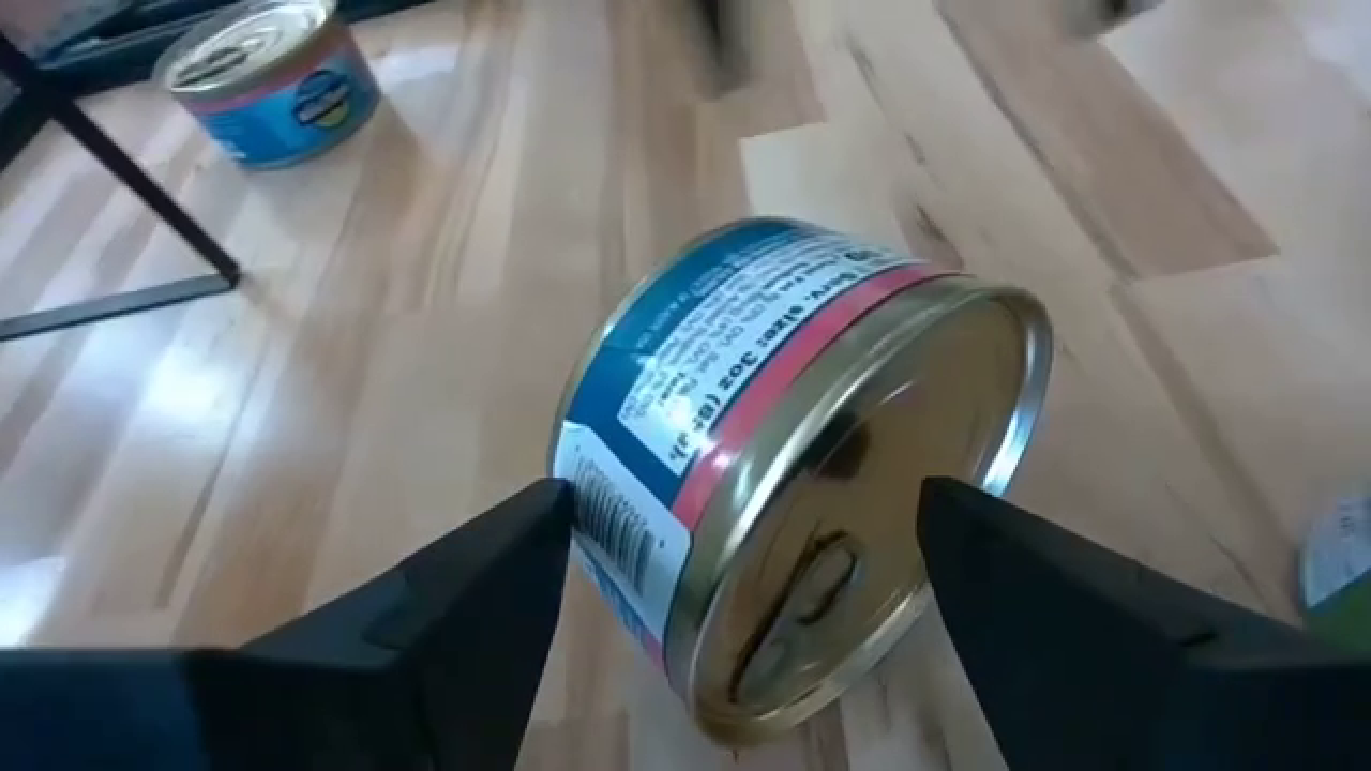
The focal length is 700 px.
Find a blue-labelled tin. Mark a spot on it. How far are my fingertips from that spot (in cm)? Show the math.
Where the fingertips would meet: at (754, 513), depth ≈ 11.0 cm
Blue-labelled tin: at (264, 71), depth ≈ 29.1 cm
Ahead = object depth - fingertip depth = 29.1 - 11.0 = 18.1 cm
Right of the fingertips ≈ -19.1 cm
Down from the fingertips ≈ -15.5 cm
Distance = √(ahead² + right² + down²) = √(18.1² + (-19.1)² + (-15.5)²) = 30.5 cm
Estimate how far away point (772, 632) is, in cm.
11.7
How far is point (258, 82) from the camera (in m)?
0.292
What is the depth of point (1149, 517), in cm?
14.7
